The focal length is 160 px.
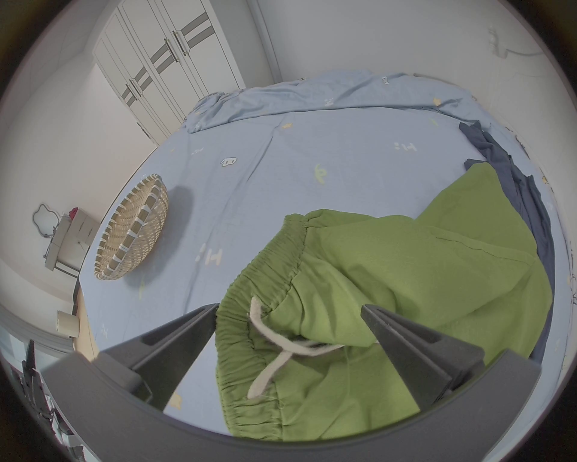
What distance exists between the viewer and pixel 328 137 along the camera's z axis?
31.6 centimetres

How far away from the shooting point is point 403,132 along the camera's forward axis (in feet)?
0.905

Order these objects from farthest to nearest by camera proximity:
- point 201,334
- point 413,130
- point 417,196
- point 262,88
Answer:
point 262,88 → point 413,130 → point 417,196 → point 201,334

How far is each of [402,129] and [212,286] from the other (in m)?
0.514

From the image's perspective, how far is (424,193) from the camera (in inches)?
7.79

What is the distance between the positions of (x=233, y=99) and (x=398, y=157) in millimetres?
768

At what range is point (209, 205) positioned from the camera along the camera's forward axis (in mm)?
298

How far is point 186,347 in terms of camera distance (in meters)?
0.053

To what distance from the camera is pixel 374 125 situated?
1.009 ft

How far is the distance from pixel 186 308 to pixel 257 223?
0.585 ft

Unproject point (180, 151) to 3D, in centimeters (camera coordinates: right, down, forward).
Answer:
(-47.0, -34.7, 55.0)

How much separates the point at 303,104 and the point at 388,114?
0.267m

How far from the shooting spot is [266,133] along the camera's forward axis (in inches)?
15.45

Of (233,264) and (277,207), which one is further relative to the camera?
(277,207)

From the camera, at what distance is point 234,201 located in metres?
0.283

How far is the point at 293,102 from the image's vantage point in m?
0.439

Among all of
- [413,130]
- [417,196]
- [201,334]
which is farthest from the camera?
[413,130]

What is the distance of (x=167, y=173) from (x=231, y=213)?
1.425ft

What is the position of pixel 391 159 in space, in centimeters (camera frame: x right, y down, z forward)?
(19.4, -13.4, 24.5)

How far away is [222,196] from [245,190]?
2.07 inches

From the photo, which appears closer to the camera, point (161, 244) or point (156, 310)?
point (156, 310)

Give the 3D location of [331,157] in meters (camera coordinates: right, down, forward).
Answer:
(0.084, -0.141, 0.280)
